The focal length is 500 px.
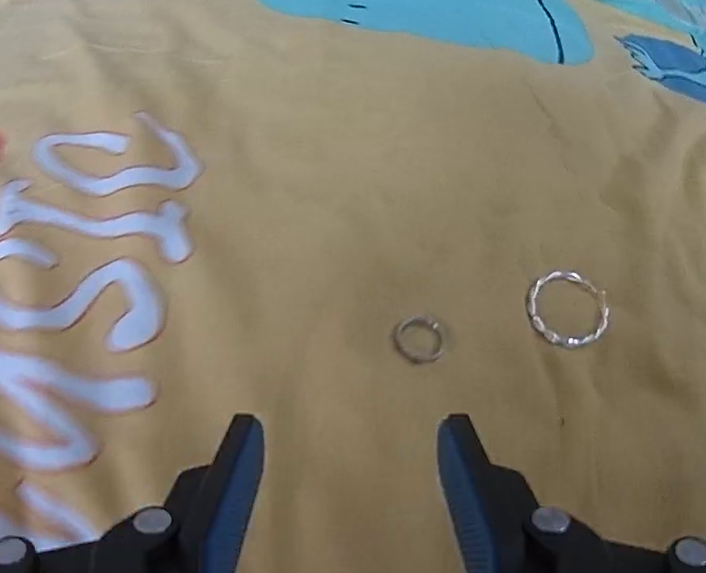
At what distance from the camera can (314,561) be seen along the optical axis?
0.480 feet

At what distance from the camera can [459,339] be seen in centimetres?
20.4

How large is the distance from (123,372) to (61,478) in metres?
0.049

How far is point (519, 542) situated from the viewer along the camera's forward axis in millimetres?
73

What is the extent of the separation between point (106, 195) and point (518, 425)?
0.221 meters

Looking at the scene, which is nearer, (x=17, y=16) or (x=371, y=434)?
(x=371, y=434)

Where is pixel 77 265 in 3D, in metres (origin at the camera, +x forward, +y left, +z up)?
(0.203, 0.126, 0.010)

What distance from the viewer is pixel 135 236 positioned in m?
0.217

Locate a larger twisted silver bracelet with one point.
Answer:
(566,309)

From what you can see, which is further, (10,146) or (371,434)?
(10,146)

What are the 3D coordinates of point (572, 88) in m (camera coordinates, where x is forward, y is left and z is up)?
(0.320, -0.161, 0.147)

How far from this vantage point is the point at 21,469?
146mm

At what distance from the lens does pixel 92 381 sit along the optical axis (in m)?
0.172

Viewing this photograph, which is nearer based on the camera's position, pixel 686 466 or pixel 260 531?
pixel 260 531

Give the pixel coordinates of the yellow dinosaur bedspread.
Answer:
(358, 174)

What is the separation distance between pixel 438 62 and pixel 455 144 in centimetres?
8.8

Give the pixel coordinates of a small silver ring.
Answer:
(419, 338)

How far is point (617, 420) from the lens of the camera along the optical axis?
18.7 cm

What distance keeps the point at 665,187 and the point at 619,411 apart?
16.5 centimetres

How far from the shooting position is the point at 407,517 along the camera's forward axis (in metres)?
0.159
